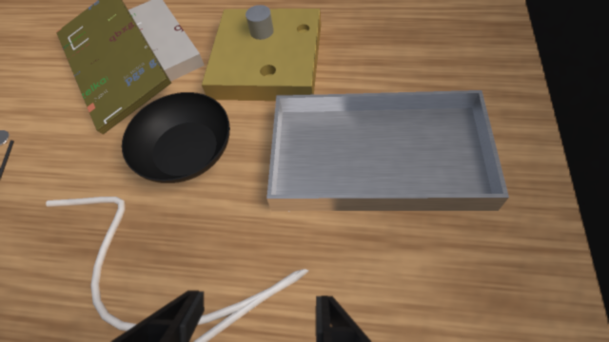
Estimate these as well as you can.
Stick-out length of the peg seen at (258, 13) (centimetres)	2.1
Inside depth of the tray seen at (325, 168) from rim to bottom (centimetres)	1.9
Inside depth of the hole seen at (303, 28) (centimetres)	0.7
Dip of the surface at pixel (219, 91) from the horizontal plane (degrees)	90
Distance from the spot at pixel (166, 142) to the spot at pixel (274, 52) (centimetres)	13.1
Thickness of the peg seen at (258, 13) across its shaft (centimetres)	2.4
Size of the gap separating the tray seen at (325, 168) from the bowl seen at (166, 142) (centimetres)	3.6
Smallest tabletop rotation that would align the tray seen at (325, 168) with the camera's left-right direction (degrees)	2
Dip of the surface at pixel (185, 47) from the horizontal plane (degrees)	0
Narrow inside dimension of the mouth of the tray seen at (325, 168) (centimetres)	9.5
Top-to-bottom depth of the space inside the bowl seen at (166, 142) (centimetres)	2.2
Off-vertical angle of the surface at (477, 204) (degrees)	0
